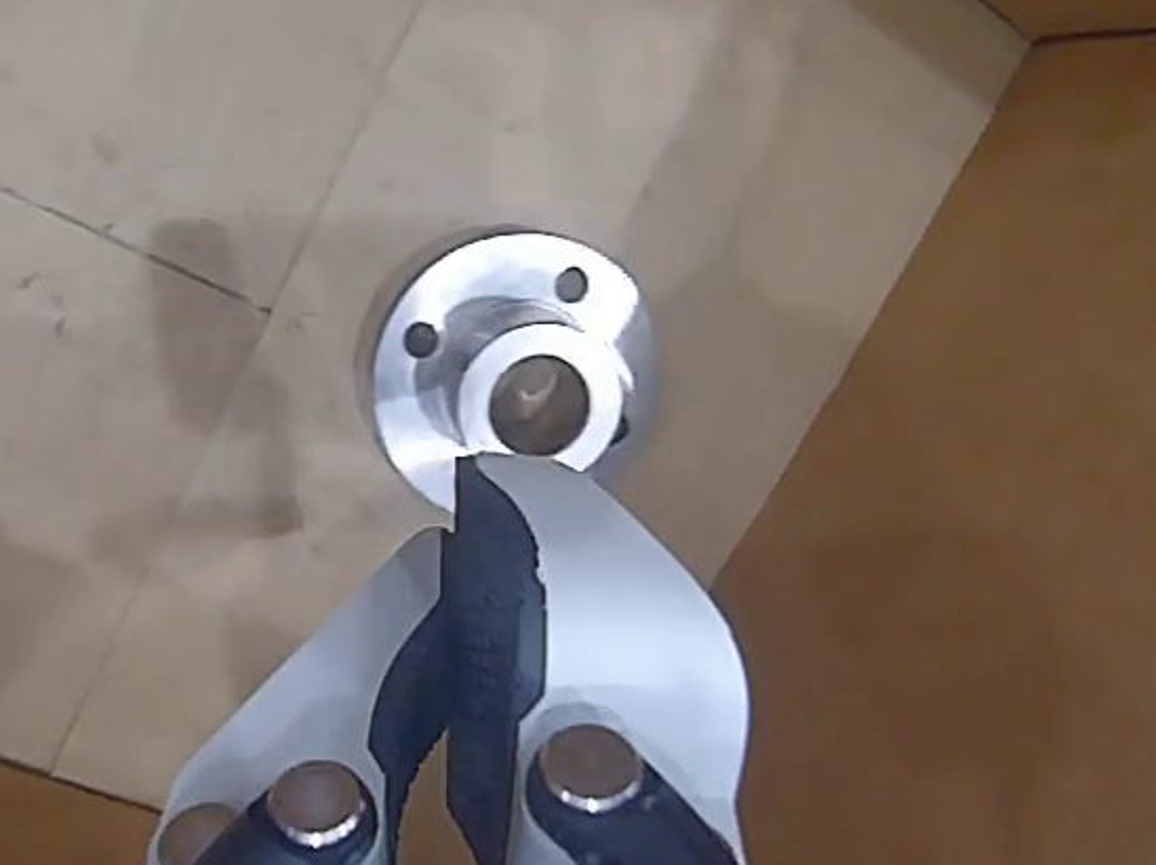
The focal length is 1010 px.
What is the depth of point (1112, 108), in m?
0.168
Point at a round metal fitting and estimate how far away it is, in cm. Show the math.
Pixel: (516, 339)
Endpoints: (371, 395), (650, 324)
Size in pixels = √((650 - 371)² + (395 - 324)²) = 288 px
Physical size ≈ 5.7 cm
Distance = focal length · physical size / size in pixels = 1010 · 5.7 / 288 = 20.0 cm
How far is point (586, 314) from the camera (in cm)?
19.4
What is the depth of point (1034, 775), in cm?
14.3
